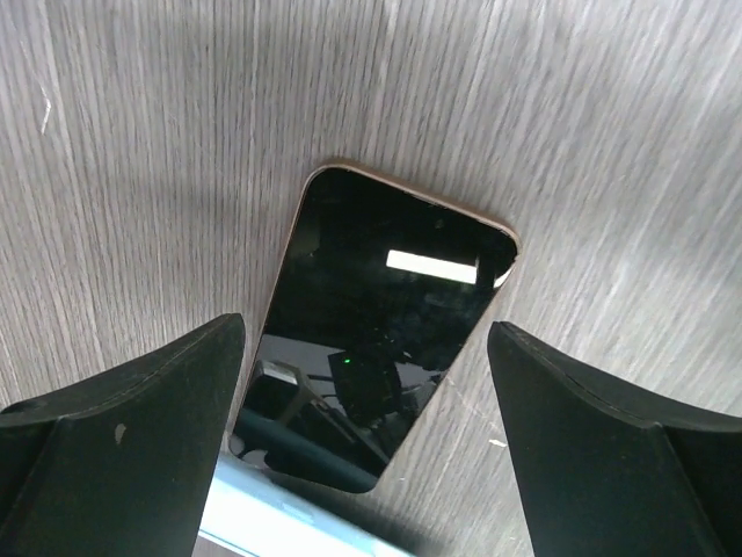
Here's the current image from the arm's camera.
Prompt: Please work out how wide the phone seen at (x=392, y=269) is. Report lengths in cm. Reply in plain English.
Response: The estimated width of the phone seen at (x=392, y=269) is 7.6 cm.

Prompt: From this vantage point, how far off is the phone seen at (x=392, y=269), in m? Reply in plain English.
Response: Along the camera's viewing axis, the phone seen at (x=392, y=269) is 0.164 m out.

